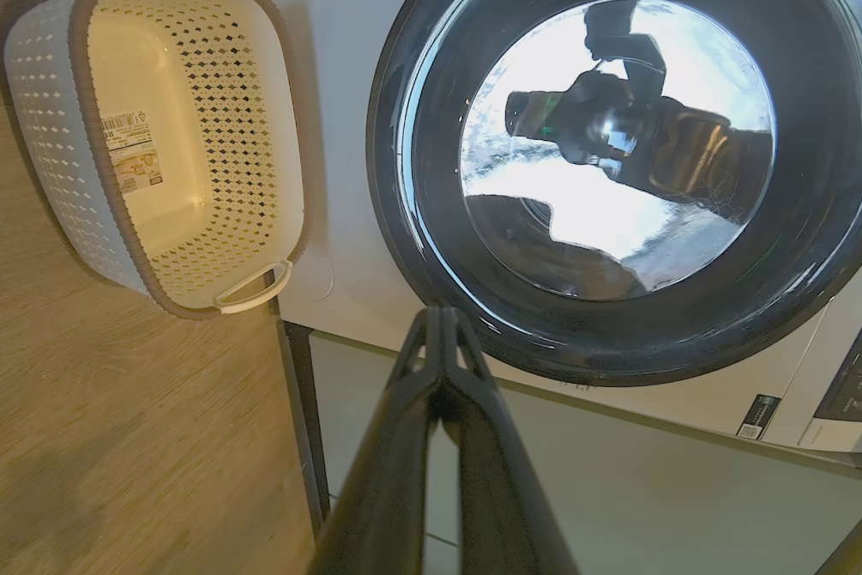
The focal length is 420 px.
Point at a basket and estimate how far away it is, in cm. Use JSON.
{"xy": [150, 57], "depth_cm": 44.6}
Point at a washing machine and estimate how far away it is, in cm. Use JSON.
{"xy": [654, 149], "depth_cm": 42.3}
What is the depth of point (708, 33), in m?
0.37
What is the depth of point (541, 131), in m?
0.45
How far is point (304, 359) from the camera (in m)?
0.73
